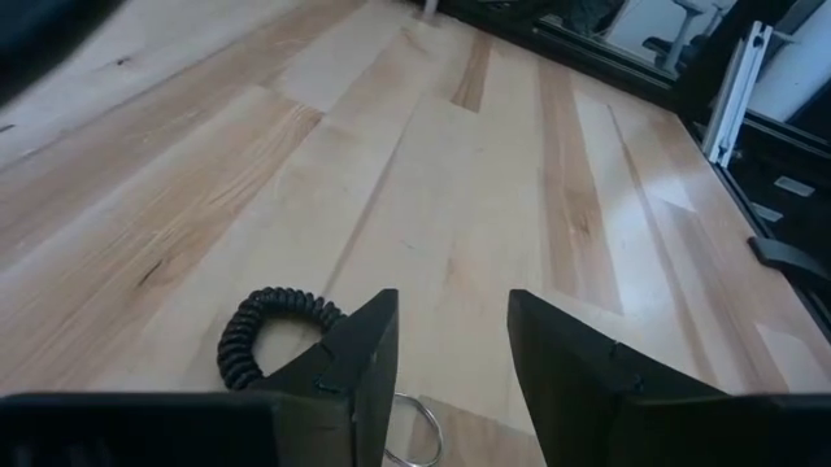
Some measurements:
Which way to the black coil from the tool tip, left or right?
Horizontally, the black coil is offset from the gripper to the left.
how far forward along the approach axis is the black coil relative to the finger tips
Only counting the approach direction, the black coil is forward of the fingertip plane by 3.0cm.
